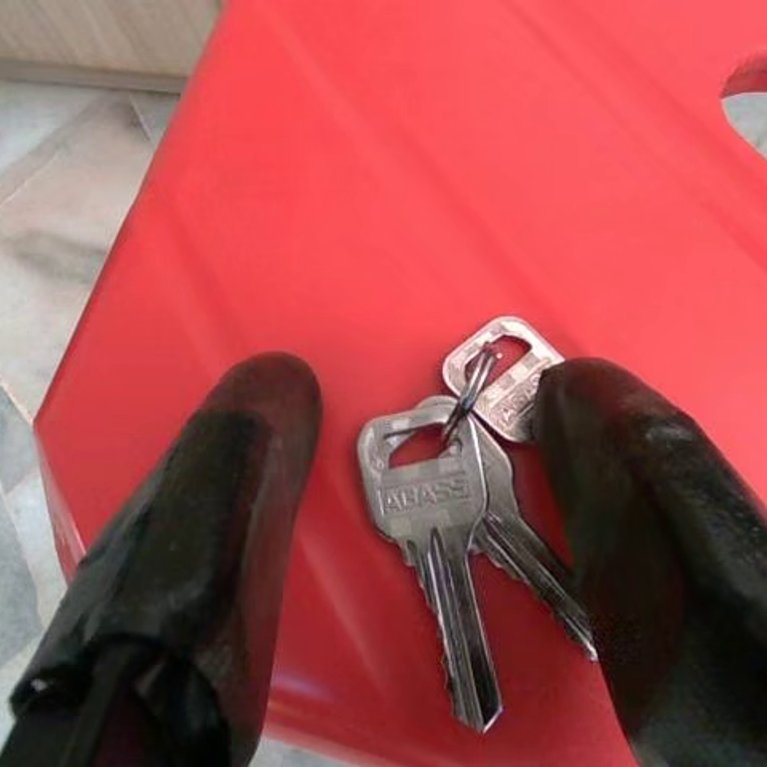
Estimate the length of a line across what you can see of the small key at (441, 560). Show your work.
True size ≈ 4.9 cm
Endpoints: (409, 411), (478, 731)
Apparent size = √((478 − 409)² + (731 − 411)²) = 327 px
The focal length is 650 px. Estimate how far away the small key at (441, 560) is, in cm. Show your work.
Distance = focal length × true size ÷ apparent size = 650 × 4.9 ÷ 327 = 9.7 cm
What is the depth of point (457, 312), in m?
0.114
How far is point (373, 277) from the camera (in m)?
0.118
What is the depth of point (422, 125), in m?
0.130
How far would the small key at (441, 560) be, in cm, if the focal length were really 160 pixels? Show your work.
Distance = focal length × true size ÷ apparent size = 160 × 4.9 ÷ 327 = 2.4 cm
